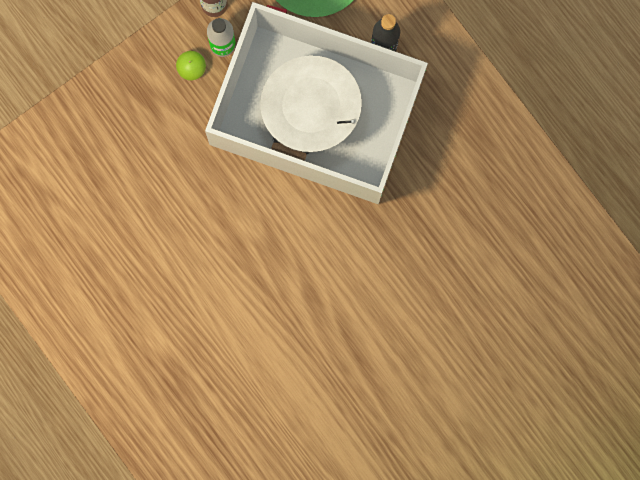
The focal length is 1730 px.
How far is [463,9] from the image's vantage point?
4704mm

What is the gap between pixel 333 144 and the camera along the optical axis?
3748 mm

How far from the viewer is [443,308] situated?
382.9 centimetres

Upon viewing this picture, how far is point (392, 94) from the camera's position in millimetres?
3884

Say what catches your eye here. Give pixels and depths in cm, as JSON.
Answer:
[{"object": "bottle", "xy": [386, 33], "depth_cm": 371.5}]

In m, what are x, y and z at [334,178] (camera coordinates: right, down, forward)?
(0.031, -0.132, 3.717)

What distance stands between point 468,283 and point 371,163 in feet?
1.127

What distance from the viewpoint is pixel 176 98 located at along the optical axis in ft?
12.736

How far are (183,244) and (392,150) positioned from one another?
1.707ft

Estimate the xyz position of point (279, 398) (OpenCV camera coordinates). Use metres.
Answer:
(-0.089, 0.348, 3.802)

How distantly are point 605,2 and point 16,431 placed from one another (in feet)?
6.421

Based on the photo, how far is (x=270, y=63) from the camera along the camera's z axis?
3.890m

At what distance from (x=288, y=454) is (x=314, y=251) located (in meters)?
0.451

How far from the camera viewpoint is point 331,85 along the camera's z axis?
3.793 m

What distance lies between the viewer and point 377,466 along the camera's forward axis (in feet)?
12.422
